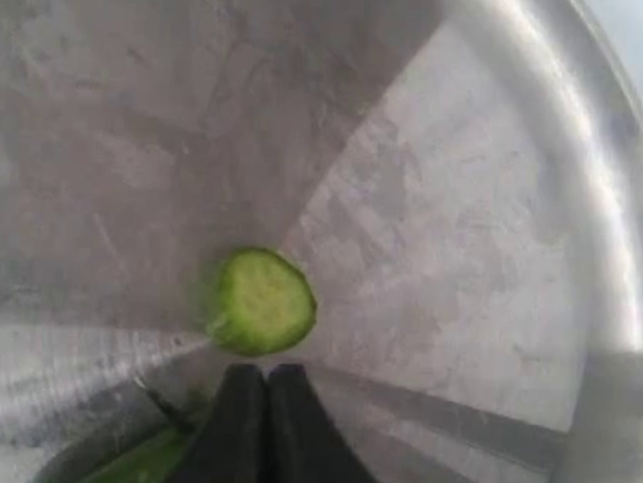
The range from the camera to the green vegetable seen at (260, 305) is 154 mm.
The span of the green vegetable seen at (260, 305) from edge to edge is 24 mm.
